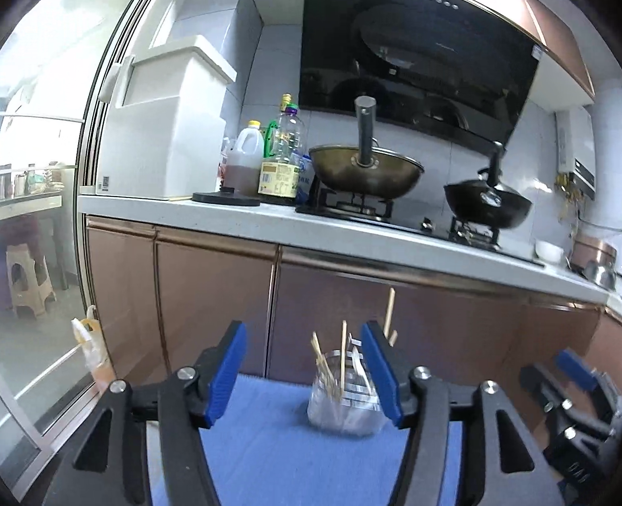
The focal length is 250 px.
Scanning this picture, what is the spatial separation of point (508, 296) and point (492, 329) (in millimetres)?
80

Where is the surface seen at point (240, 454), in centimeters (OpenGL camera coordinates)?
(-10.7, -31.3, -27.8)

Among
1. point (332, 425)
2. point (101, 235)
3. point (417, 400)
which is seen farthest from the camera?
point (101, 235)

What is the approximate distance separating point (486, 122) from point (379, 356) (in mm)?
1048

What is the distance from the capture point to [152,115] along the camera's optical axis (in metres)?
0.362

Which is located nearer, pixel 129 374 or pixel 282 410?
pixel 282 410

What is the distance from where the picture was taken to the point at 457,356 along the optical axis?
43.3 cm

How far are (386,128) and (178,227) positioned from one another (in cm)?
82.5

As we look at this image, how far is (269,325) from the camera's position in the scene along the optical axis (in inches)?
17.39

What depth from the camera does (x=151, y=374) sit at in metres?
0.514

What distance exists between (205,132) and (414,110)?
2.371 feet

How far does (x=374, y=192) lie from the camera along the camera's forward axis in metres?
0.615

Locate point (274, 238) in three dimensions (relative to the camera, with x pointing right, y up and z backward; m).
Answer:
(-0.059, 0.024, -0.394)

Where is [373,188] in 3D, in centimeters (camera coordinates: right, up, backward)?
(15.8, 16.4, -59.5)

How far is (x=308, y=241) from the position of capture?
391 mm

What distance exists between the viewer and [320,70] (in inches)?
26.67

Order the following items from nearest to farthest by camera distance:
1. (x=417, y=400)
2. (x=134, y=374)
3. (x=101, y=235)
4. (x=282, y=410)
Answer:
(x=417, y=400), (x=282, y=410), (x=101, y=235), (x=134, y=374)

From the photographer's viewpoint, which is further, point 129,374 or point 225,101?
point 225,101

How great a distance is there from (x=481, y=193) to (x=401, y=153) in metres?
0.417

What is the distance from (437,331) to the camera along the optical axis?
422 mm

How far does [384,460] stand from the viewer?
29.0 cm

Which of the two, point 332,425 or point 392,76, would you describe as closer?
point 332,425

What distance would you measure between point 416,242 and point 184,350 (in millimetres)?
527
